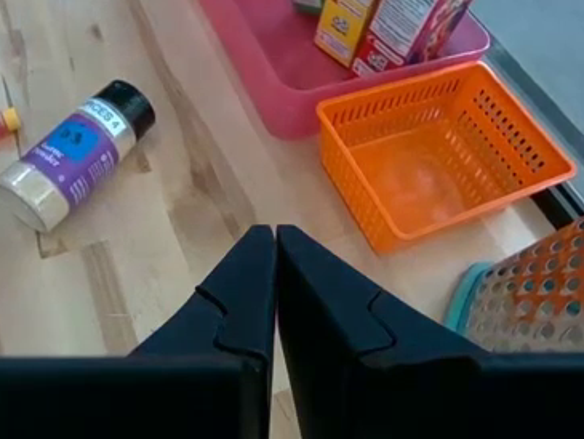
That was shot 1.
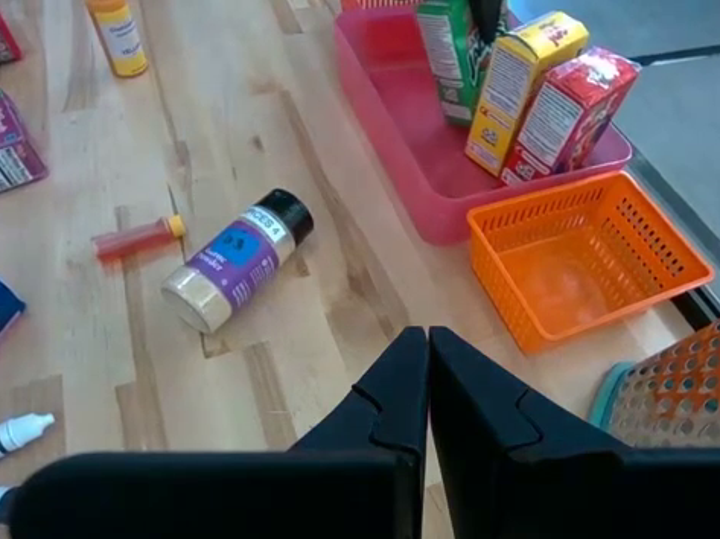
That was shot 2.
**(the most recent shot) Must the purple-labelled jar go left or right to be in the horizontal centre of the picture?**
Right.

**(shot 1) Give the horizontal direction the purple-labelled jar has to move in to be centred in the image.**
Right.

